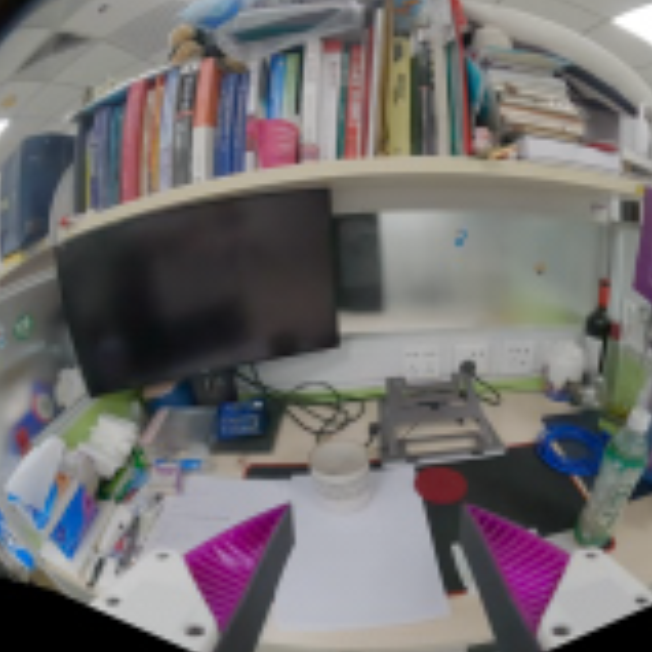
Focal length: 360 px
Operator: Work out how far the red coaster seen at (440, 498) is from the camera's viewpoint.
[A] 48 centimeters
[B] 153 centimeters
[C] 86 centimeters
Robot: A
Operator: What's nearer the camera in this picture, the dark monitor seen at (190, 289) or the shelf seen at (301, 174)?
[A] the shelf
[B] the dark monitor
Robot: A
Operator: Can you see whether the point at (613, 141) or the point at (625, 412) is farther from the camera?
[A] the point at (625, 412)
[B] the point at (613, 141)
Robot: A
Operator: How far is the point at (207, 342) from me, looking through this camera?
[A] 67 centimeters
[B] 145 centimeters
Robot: A
